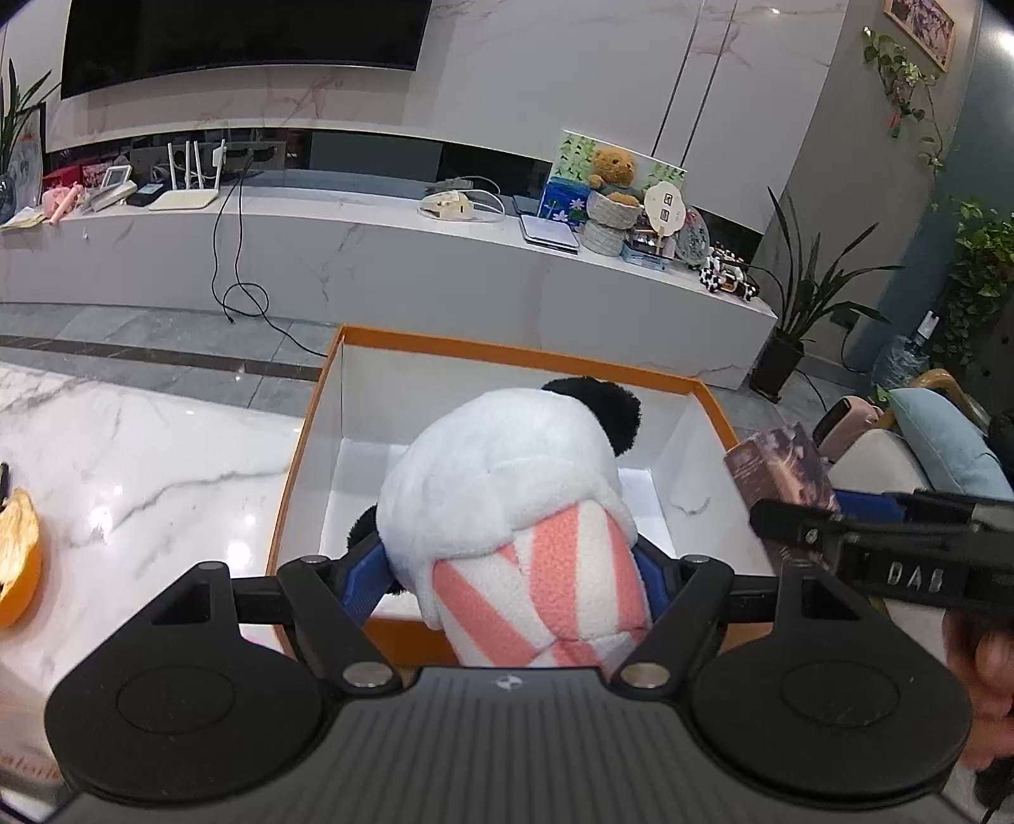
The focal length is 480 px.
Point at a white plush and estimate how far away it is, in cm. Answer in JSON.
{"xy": [512, 456], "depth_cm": 11.6}
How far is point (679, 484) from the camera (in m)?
0.391
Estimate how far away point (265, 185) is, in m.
1.108
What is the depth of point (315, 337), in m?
1.172
